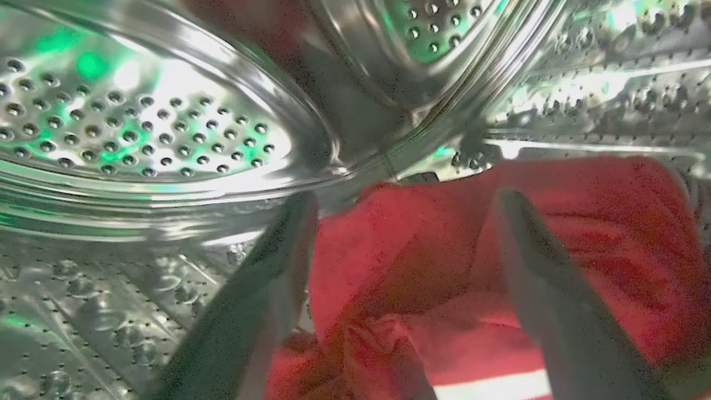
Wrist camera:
Depth estimate for the point at (532, 4), please. Reply in plain English.

It's about 32.3 cm away.

Checking: how far is the point at (450, 2) from my camera right now? Reply in plain English.

It's 33.3 cm away.

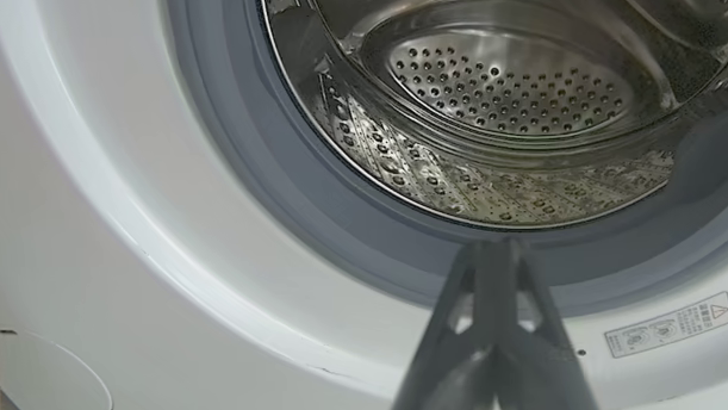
Depth estimate for the point at (333, 397), please. Reply in plain English.

It's about 43.2 cm away.

Checking: how far is the drum at (518, 11) from my camera right now? Reply in plain English.

It's 65.1 cm away.

